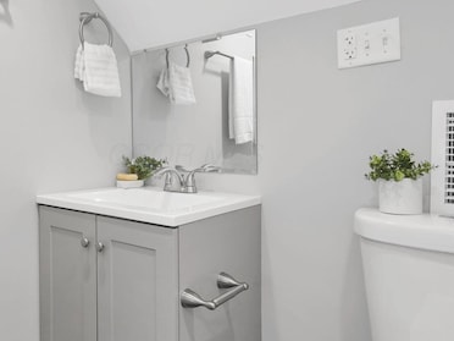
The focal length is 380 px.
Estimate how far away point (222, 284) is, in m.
1.05
